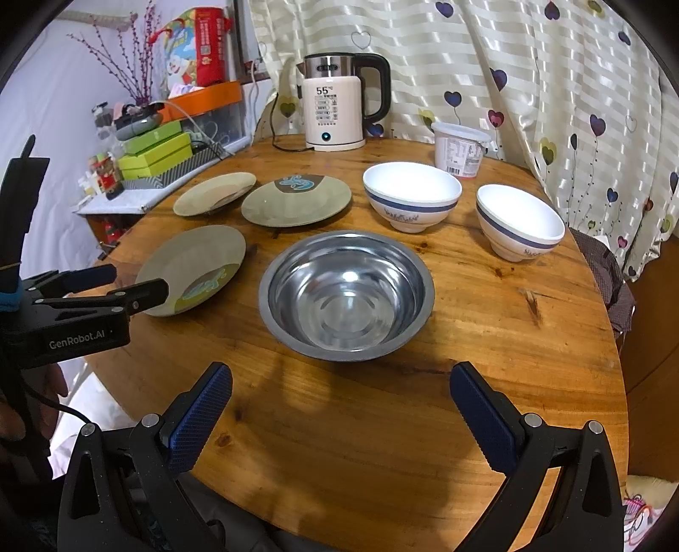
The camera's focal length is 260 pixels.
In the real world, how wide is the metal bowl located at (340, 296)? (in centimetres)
12.7 cm

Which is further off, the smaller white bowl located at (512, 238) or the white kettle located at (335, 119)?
the white kettle

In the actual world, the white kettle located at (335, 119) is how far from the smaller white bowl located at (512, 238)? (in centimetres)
45.1 cm

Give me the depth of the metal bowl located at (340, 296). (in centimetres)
23.1 cm

